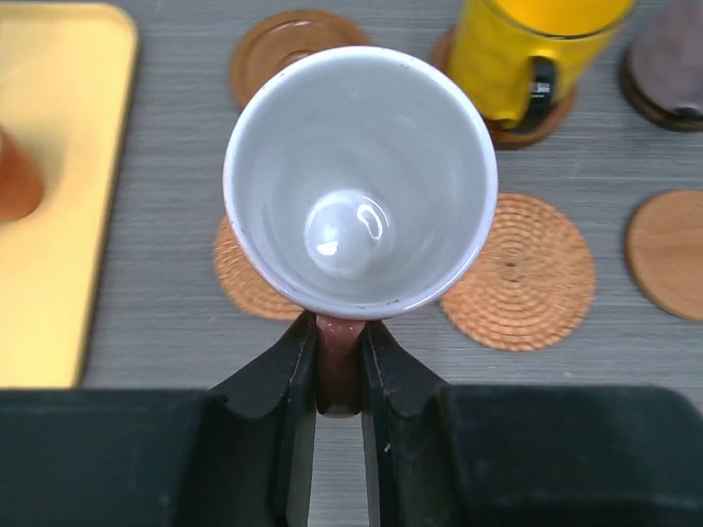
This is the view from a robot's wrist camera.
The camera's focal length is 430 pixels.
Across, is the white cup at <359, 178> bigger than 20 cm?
No
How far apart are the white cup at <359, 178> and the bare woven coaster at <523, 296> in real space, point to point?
17.4 cm
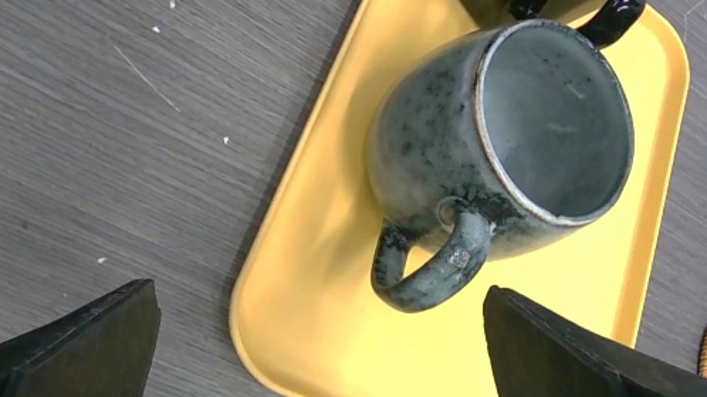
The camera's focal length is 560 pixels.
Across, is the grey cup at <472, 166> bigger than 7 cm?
Yes
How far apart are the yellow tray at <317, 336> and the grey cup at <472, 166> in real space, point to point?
10.4 cm
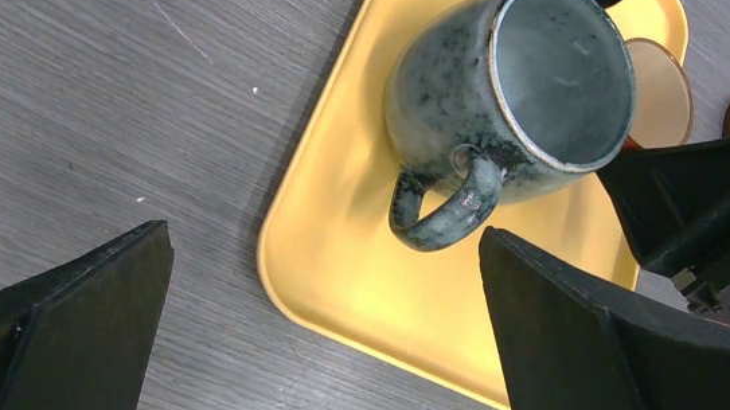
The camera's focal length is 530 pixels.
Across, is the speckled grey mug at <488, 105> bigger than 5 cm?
Yes
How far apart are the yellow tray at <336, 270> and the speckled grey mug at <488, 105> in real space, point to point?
10.6 cm
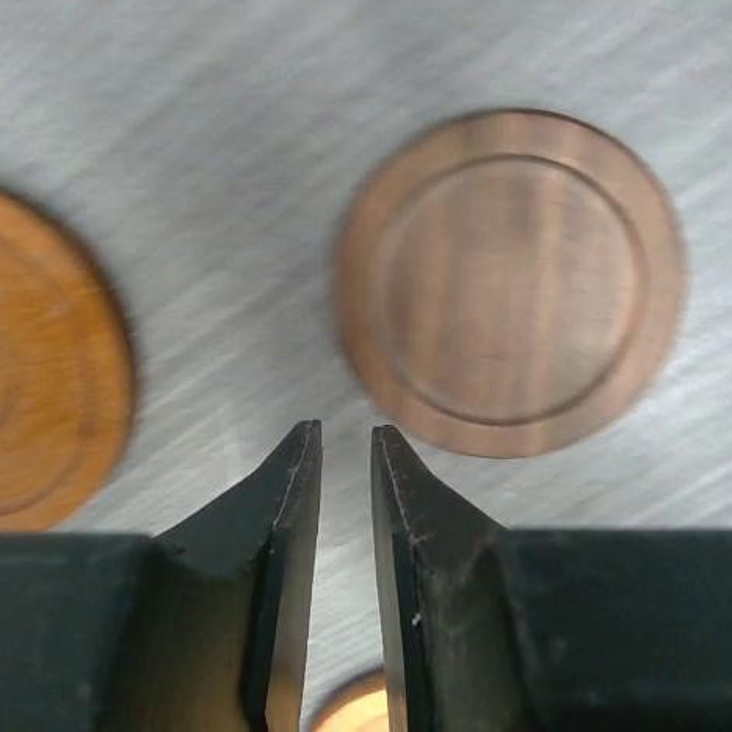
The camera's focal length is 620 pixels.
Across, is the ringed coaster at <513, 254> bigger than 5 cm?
Yes
